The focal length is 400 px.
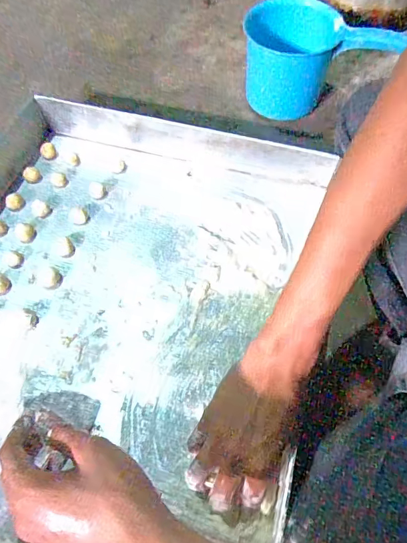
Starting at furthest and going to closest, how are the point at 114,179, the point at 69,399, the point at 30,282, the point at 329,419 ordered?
1. the point at 114,179
2. the point at 30,282
3. the point at 69,399
4. the point at 329,419

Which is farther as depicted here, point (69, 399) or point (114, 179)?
point (114, 179)

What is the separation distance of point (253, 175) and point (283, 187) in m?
0.046

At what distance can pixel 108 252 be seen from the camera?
511 millimetres

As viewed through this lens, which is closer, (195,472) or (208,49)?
(195,472)

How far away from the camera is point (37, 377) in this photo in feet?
1.403

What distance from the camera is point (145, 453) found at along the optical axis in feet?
1.298

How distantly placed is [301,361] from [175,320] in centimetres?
19.0

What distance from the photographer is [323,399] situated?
1.268 feet

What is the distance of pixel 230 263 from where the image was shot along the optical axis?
50.1cm

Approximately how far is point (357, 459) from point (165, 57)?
2.192 ft

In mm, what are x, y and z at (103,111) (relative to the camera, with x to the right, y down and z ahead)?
(-139, -223, 554)

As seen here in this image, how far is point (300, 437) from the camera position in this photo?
363mm

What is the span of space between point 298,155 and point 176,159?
17.6 centimetres

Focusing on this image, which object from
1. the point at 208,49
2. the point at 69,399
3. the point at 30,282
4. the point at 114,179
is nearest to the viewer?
the point at 69,399

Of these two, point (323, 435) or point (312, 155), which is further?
point (312, 155)

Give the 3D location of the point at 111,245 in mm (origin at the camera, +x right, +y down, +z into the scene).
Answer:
(-120, -34, 516)

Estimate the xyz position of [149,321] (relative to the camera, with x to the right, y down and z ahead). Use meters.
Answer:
(-0.062, 0.059, 0.464)

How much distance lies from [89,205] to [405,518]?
475 millimetres

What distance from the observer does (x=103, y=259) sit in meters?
0.505

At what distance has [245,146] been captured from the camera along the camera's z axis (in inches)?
21.30

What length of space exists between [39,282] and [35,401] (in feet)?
0.467

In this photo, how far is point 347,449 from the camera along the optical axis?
34.5 cm
